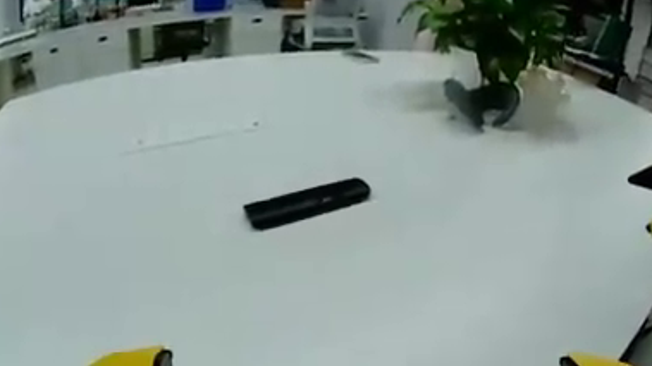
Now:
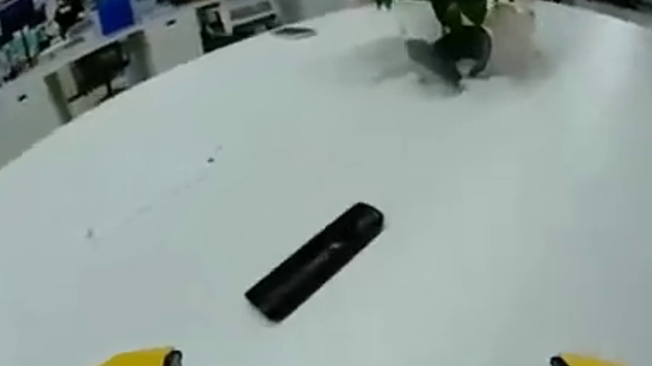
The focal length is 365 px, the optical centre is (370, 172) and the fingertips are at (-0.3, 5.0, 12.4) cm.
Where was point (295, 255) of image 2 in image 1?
[292, 194]
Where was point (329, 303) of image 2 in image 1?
[305, 232]
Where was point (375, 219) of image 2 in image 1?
[364, 191]
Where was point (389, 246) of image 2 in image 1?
[371, 211]
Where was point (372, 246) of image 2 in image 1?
[355, 207]
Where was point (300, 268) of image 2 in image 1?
[293, 204]
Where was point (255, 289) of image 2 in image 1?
[252, 205]
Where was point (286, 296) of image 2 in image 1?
[275, 217]
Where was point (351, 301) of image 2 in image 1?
[322, 236]
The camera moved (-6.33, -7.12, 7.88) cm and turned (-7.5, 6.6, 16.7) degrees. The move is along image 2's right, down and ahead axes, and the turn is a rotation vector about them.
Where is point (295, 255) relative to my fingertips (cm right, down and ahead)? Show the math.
In image 1: (292, 194)
Lens distortion: small
With the camera's turn undone = (292, 194) rotated by (7.5, -6.6, -16.7) degrees = (251, 175)
Shift in y = 175 - 255 = -80 px
Pixels from centre = 175 - 172 = 3 px
Depth = (focal length · move down - pixels from centre · move ahead) / shift = (365 · (-7.12) - 3 · 7.88) / (-80) = (-2598.8 - 23.64) / (-80) = -2622.44 / (-80) = 32.8 cm
Right of the camera ≈ -7.0 cm
Down from the camera ≈ 7.7 cm
From the fingertips = (right, down, depth) - fingertips = (-7.0, 7.7, 32.8) - (-0.3, 5.0, 12.4) = (-6.7, 2.7, 20.4) cm
If I closed now, would that point be between the fingertips? no
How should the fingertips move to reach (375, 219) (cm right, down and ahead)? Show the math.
In image 1: (364, 191)
Lens distortion: small
With the camera's turn undone = (364, 191) rotated by (7.5, -6.6, -16.7) degrees = (321, 151)
Shift in y = 151 - 219 = -68 px
Pixels from centre = 151 - 172 = -21 px
Depth = (focal length · move down - pixels from centre · move ahead) / shift = (365 · (-7.12) - (-21) · 7.88) / (-68) = (-2598.8 - (-165.48)) / (-68) = -2433.32 / (-68) = 35.8 cm
Right of the camera = (x - centre x) · depth / focal length = (375 - 370) · 35.8 / 365 = 0.5 cm
Down from the camera = (y - centre y) · depth / focal length = (219 - 172) · 35.8 / 365 = 4.6 cm
From the fingertips = (right, down, depth) - fingertips = (0.5, 4.6, 35.8) - (-0.3, 5.0, 12.4) = (0.8, -0.4, 23.4) cm
If I closed now, would that point be between the fingertips? no
